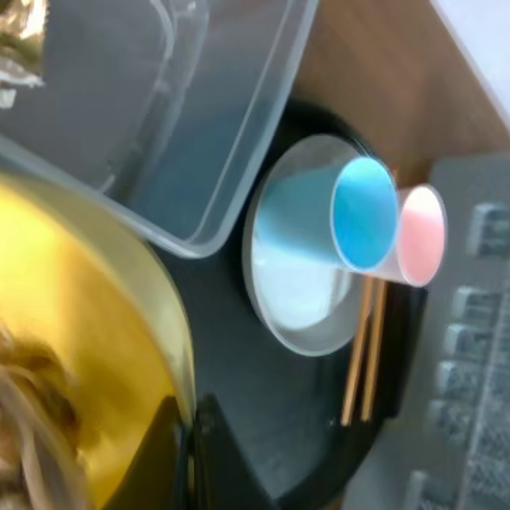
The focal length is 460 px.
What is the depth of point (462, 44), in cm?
58.0
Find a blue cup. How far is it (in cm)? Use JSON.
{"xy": [327, 213], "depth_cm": 29.7}
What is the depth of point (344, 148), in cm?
41.2
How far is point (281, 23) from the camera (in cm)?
24.5
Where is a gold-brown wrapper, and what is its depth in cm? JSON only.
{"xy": [6, 21], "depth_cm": 20.3}
